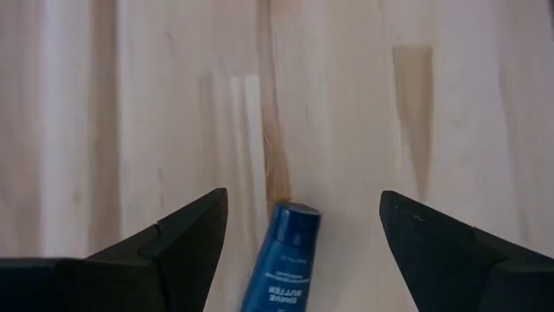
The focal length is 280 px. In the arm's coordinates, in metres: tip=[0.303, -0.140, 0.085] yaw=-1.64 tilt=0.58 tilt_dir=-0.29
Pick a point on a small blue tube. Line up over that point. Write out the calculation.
Small blue tube: pixel (284, 258)
Going straight down, the gripper lands at: (285, 211)
Gap right in the picture ≈ 0.001 m
Gap up in the picture ≈ -0.026 m
Picture right, in the arm's axes = (cos(yaw), sin(yaw)) = (cos(-1.64), sin(-1.64)) = (-0.069, -0.998)
Picture up, in the arm's axes = (-sin(yaw), cos(yaw)) = (0.998, -0.069)
Move = gap right * picture right + gap up * picture up = 0.001 * (-0.069, -0.998) + (-0.026) * (0.998, -0.069) = (-0.026, 0.001) m
Target = tip + move = (0.303, -0.140) + (-0.026, 0.001) = (0.277, -0.139) m
Distance to move = sqrt((-0.026)^2 + 0.001^2) = 0.026 m
Already lined up (within 0.02 m)? 0.026 >= 0.02, so no
